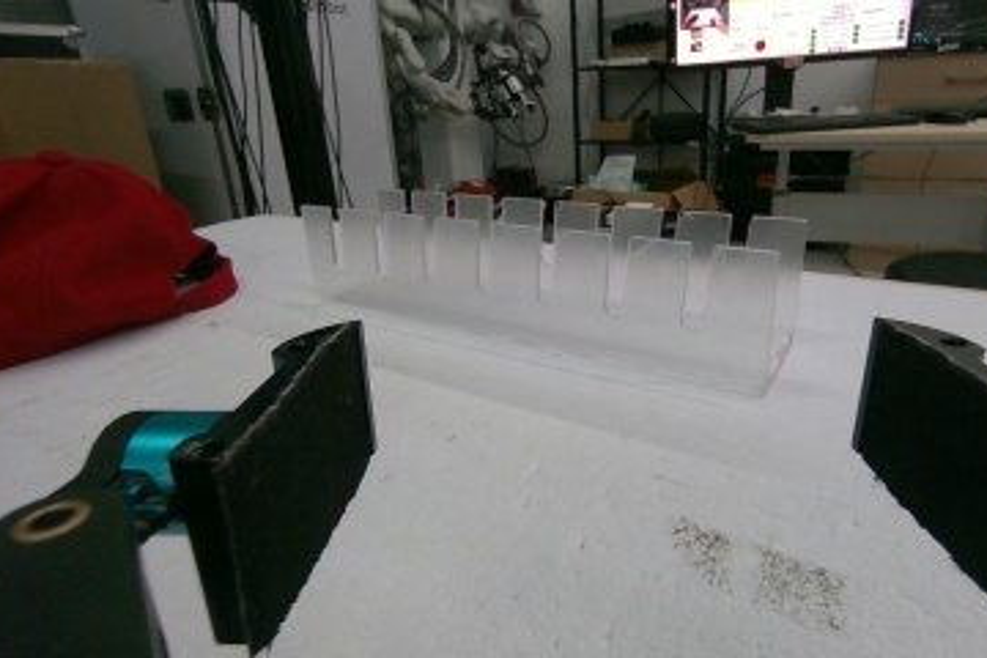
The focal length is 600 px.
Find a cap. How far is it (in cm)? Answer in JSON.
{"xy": [80, 253], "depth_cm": 33.9}
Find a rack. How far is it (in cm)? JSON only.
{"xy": [560, 281], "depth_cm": 30.0}
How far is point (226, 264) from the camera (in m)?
0.418
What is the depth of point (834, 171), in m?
2.350
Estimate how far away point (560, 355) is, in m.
0.316
